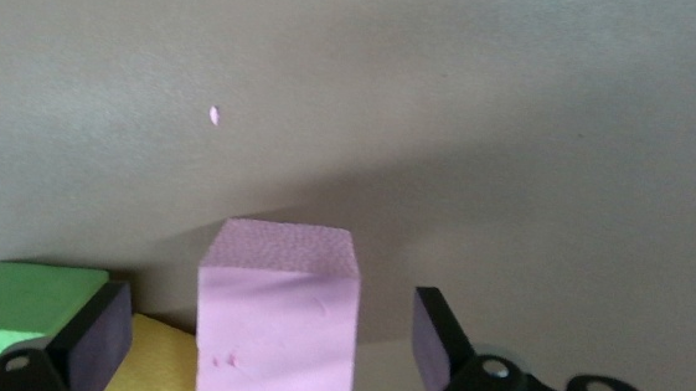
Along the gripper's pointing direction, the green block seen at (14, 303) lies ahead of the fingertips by 1.7 in.
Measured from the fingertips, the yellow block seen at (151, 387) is 3.4 in away.
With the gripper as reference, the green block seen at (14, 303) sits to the left.
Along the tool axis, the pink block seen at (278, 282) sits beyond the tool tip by 0.6 in.
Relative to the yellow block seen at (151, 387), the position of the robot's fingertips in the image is higher.
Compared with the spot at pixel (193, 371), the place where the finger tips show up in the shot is higher.
